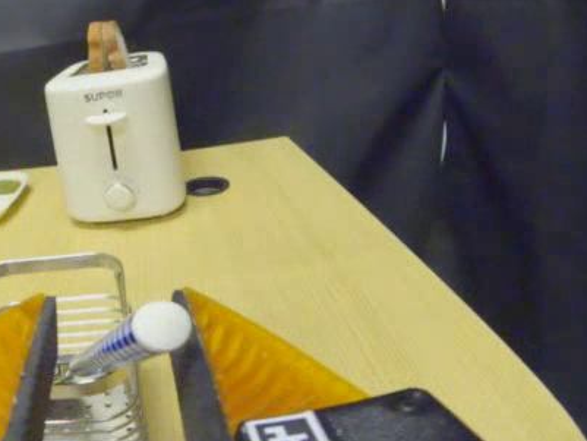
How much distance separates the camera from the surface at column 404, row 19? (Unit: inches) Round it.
29 inches.

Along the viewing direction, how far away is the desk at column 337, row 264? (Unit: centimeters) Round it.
36 centimeters.

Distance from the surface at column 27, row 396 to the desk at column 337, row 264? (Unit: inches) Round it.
11 inches.

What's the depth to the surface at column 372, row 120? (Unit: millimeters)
797 millimeters.

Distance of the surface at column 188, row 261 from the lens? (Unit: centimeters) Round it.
37 centimeters.

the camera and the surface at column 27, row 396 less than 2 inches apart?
No.

